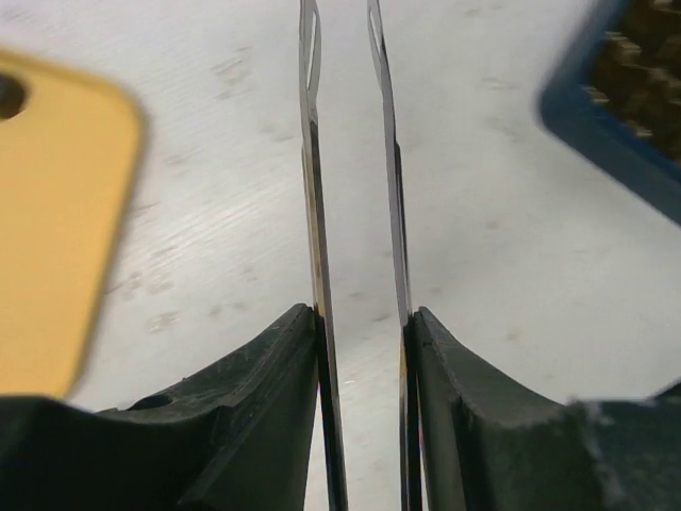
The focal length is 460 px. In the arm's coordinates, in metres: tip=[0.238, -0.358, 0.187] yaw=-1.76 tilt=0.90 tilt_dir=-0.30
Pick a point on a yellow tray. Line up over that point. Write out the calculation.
Yellow tray: at (31, 172)
Spot straight below the gripper: (337, 286)
Offset right in the image ≈ -0.196 m
Offset up in the image ≈ 0.071 m
Image right, in the arm's axes = (cos(yaw), sin(yaw)) = (cos(-1.76), sin(-1.76)) = (-0.188, -0.982)
Image up, in the arm's axes = (-sin(yaw), cos(yaw)) = (0.982, -0.188)
Move = offset right × image right + offset up × image up = -0.196 × (-0.188, -0.982) + 0.071 × (0.982, -0.188) = (0.107, 0.179) m
Goal = tip + move = (0.238, -0.358) + (0.107, 0.179) = (0.345, -0.179) m
Distance to move = √(0.107² + 0.179²) = 0.209 m
Lined up to begin with (within 0.02 m)? 0.209 ≥ 0.02, so no
